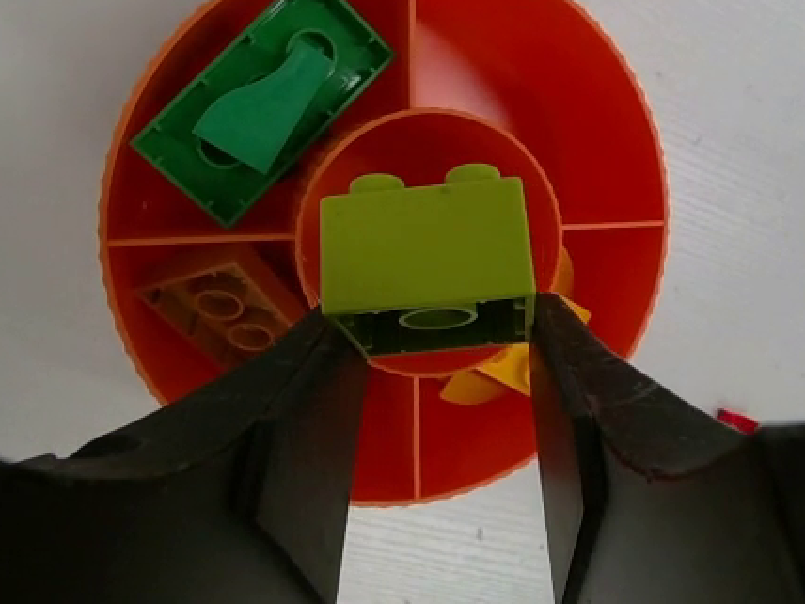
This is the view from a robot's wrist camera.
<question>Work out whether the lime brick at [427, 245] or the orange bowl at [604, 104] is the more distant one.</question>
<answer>The orange bowl</answer>
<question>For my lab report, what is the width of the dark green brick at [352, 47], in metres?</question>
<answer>0.031 metres</answer>
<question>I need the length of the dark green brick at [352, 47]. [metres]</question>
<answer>0.061 metres</answer>
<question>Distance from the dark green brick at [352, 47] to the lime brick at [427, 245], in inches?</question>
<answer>3.4 inches</answer>
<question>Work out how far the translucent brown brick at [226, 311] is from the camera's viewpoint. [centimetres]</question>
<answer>19.1 centimetres</answer>
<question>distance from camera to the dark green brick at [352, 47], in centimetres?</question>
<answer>19.3 centimetres</answer>
